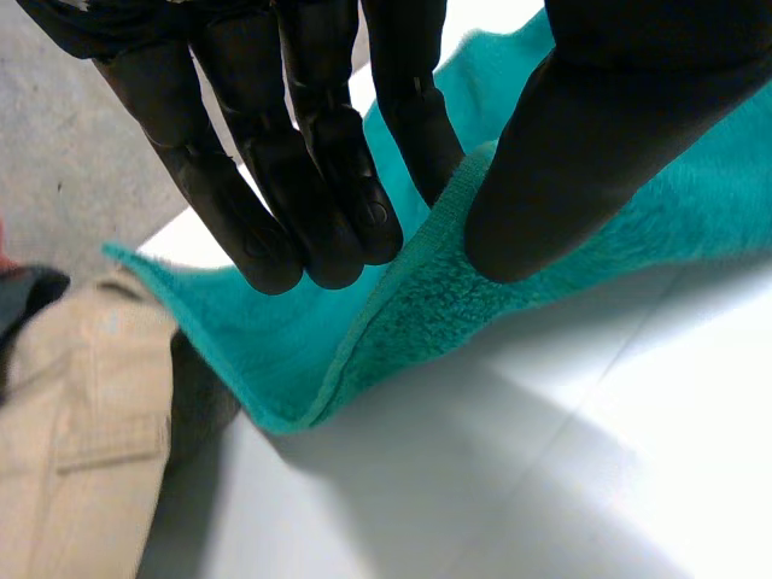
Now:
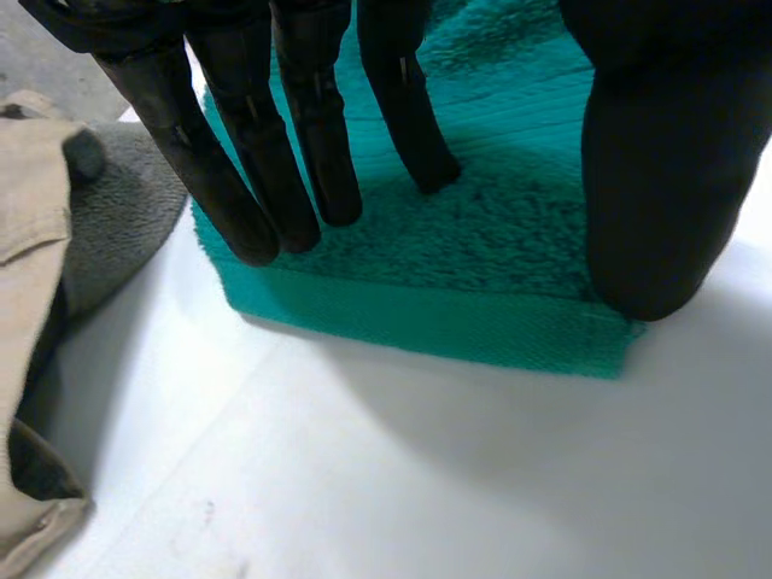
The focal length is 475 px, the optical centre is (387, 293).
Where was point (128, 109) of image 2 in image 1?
[172, 221]
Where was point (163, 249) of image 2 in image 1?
[237, 427]
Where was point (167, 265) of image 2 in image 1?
[245, 454]
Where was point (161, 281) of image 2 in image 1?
[239, 475]
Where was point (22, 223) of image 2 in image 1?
[116, 425]
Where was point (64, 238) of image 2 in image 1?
[164, 451]
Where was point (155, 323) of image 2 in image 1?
[237, 538]
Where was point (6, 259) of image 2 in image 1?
[91, 465]
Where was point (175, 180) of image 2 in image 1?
hidden
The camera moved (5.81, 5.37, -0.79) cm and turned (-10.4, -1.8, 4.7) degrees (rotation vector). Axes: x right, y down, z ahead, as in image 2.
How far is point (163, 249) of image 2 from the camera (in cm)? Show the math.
Same point in image 1: (237, 427)
Lens distortion: small
With the camera's turn undone = (237, 427) rotated by (10.4, 1.8, -4.7) degrees = (266, 347)
Shift in x = 266 - 163 = 103 px
Pixels from centre = 266 - 387 = -121 px
Depth = (focal length × move right - pixels from centre × move ahead) / shift = (475 × 5.81 - (-121) × (-0.79)) / 103 = (2759.75 - 95.59) / 103 = 2664.16 / 103 = 25.9 cm
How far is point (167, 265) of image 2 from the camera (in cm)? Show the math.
Same point in image 1: (245, 454)
Lens distortion: small
With the camera's turn undone = (245, 454) rotated by (10.4, 1.8, -4.7) degrees = (277, 371)
Shift in x = 277 - 167 = 110 px
Pixels from centre = 277 - 387 = -110 px
Depth = (focal length × move right - pixels from centre × move ahead) / shift = (475 × 5.81 - (-110) × (-0.79)) / 110 = (2759.75 - 86.9) / 110 = 2672.85 / 110 = 24.3 cm
